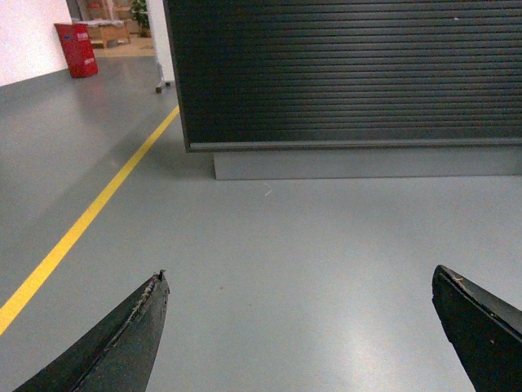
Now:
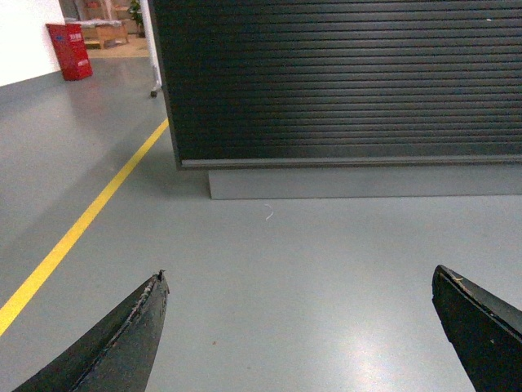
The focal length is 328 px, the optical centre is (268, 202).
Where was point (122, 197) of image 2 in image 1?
[136, 181]
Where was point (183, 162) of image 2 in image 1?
[192, 145]
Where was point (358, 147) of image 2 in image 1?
[351, 132]
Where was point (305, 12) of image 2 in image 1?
[303, 10]
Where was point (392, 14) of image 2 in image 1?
[380, 11]
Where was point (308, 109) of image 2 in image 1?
[306, 97]
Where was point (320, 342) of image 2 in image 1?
[317, 295]
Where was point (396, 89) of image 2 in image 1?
[385, 78]
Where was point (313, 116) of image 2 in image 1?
[311, 103]
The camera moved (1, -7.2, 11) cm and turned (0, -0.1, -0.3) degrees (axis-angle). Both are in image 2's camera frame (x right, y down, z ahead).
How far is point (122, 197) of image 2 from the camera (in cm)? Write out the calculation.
In image 1: (136, 181)
Lens distortion: small
Without the rotation = (136, 181) rotated by (0, 0.1, 0.3) degrees = (137, 180)
Parallax in y = 180 − 197 = -17 px
Pixels from centre = 180 − 202 = -22 px
Depth = (focal length × move down − pixels from centre × move ahead) / parallax = (328 × (-7.2) − (-22) × 11) / (-17) = (-2361.6 − (-242)) / (-17) = -2119.6 / (-17) = 124.7 cm
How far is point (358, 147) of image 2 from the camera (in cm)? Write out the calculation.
In image 1: (351, 132)
Lens distortion: small
Without the rotation = (351, 132) rotated by (0, 0.1, 0.3) degrees = (352, 132)
Parallax in y = 132 − 147 = -15 px
Pixels from centre = 132 − 202 = -70 px
Depth = (focal length × move down − pixels from centre × move ahead) / parallax = (328 × (-7.2) − (-70) × 11) / (-15) = (-2361.6 − (-770)) / (-15) = -1591.6 / (-15) = 106.1 cm
